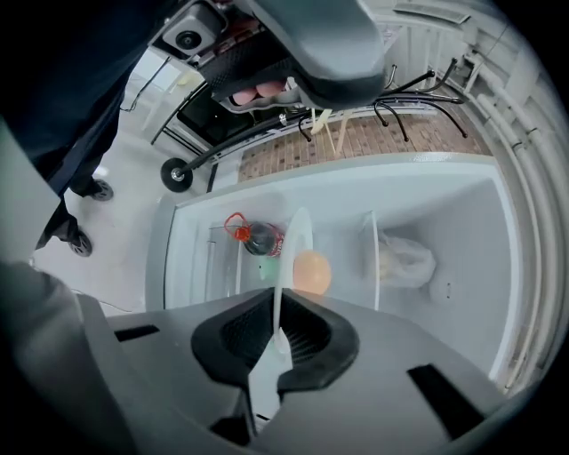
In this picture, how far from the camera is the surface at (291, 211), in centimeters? about 32.1 cm
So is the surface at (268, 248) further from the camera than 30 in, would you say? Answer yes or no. no
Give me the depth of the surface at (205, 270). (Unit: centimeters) about 41.9 cm
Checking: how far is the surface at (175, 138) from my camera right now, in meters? about 0.803 m
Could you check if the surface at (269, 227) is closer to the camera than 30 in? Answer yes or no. yes
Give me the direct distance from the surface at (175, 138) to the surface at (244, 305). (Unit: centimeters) about 137.1 cm
